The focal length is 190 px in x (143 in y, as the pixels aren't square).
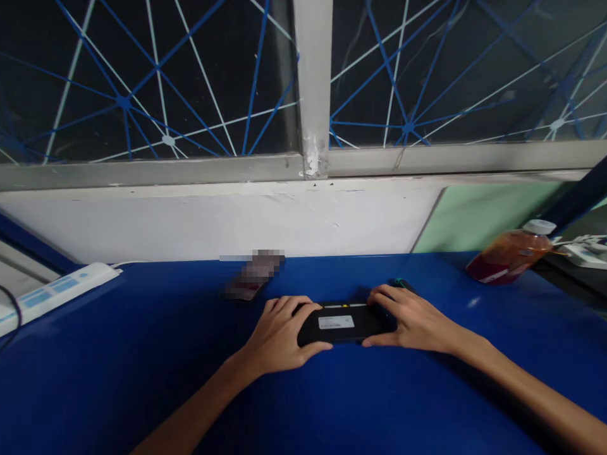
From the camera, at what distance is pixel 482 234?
473mm

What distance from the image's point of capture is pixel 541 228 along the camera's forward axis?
30.9 centimetres

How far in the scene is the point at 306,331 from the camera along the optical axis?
31.0cm

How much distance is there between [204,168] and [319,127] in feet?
0.842

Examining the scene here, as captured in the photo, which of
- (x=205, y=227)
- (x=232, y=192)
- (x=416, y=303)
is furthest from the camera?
(x=205, y=227)

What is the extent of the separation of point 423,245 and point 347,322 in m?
0.330

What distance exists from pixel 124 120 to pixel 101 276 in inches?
17.43

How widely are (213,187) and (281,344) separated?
1.263ft

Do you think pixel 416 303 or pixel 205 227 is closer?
pixel 416 303

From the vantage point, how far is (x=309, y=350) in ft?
0.920

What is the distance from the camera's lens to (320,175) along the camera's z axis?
0.416 meters

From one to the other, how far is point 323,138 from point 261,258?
13.96 inches

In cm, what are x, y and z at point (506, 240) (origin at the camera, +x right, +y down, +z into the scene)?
(36.2, 3.1, 34.6)

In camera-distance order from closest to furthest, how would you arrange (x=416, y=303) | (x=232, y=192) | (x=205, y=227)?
(x=416, y=303), (x=232, y=192), (x=205, y=227)

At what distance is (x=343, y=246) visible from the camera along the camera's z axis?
0.493m

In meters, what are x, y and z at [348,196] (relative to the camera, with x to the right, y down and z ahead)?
(0.089, -0.081, 0.383)

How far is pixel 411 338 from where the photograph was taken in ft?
0.880

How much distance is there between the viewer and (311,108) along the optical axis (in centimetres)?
32.4

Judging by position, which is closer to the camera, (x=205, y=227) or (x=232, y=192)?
(x=232, y=192)

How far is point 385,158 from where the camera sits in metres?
0.433

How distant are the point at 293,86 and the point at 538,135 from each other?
53.5 centimetres

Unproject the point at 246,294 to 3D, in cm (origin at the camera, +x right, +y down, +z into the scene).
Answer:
(-11.4, 17.4, 39.2)

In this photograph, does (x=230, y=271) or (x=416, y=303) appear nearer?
(x=416, y=303)
